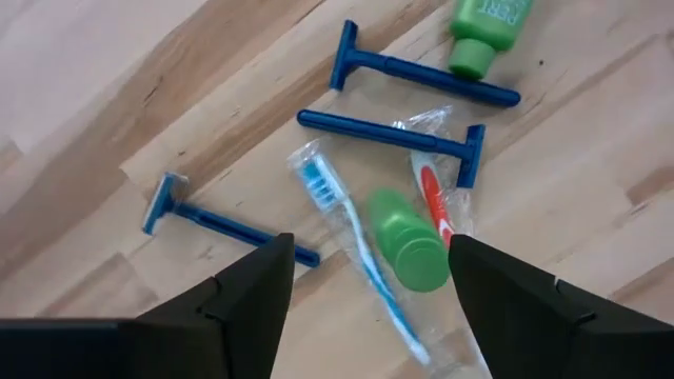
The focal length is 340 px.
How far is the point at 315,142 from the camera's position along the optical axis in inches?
8.73

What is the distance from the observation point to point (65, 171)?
22.9cm

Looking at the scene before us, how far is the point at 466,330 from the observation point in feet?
0.800

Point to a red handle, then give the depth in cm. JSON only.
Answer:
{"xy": [434, 202], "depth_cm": 22.3}

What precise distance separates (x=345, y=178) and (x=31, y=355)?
196 millimetres

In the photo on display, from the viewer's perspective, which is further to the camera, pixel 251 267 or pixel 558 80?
pixel 558 80

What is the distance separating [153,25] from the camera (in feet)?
0.694

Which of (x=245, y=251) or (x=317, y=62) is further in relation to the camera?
(x=245, y=251)

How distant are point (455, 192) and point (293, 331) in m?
0.151

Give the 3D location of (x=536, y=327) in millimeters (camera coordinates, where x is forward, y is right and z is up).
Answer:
(64, 37, -26)

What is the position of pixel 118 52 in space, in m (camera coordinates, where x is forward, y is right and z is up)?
(0.215, -0.140, 0.089)

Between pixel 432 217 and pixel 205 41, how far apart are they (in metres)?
0.184

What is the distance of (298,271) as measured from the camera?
0.784 ft

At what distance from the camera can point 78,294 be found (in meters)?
0.246

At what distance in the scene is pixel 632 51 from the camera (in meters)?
0.208

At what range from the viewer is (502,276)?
0.244 ft

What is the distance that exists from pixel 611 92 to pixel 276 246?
0.779ft

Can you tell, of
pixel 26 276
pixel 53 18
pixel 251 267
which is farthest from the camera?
pixel 26 276

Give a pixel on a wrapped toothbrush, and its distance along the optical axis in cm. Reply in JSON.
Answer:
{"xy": [358, 258], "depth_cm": 23.5}
